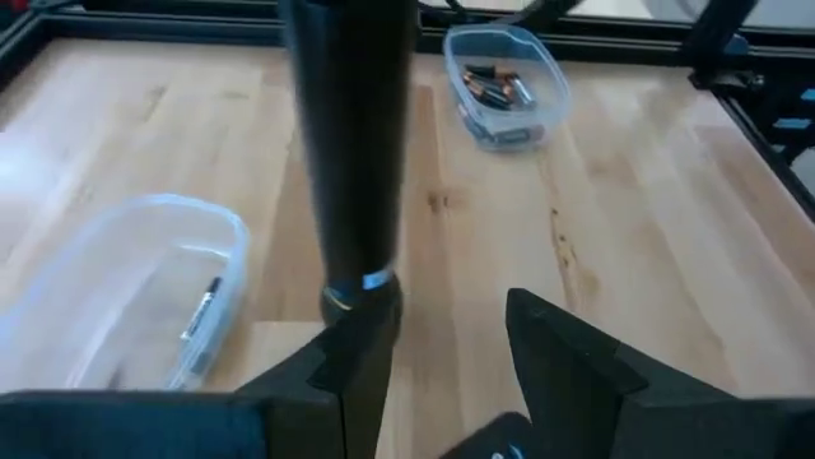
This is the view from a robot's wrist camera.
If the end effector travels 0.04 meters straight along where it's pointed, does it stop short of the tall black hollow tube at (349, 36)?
No.
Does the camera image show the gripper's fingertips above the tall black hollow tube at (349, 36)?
No.
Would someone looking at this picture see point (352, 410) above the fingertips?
No.
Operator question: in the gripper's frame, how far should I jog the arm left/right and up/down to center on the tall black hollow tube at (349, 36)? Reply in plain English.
In gripper coordinates, pointing the fingers straight at the tall black hollow tube at (349, 36) calls for a shift of 0.025 meters left and 0.066 meters up.
